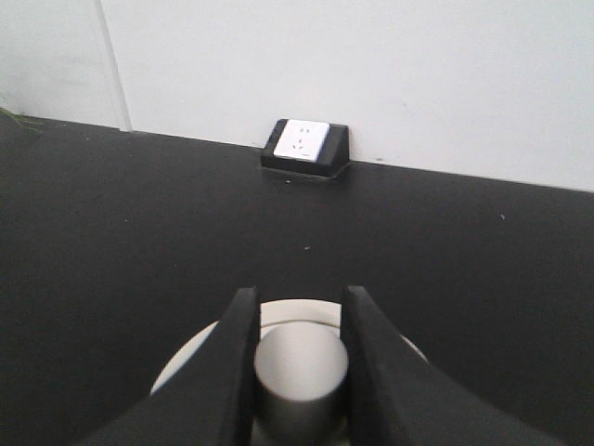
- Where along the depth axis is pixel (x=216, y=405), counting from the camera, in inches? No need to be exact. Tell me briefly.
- The range from the camera to pixel (x=216, y=405) is 3 in.
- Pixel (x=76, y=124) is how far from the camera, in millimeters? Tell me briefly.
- Along the camera's viewing axis, pixel (x=76, y=124) is 1201 mm out.
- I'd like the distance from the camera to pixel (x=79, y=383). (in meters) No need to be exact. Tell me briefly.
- Pixel (x=79, y=383) sits 0.44 m from the camera.
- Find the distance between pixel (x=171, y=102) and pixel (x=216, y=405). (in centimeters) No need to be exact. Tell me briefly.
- The distance separating pixel (x=171, y=102) and pixel (x=216, y=405) is roughly 103 cm.
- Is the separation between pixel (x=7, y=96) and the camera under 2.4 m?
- yes
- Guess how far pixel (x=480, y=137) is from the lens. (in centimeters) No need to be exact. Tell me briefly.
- From the viewpoint of this photo, pixel (x=480, y=137) is 75 cm away.
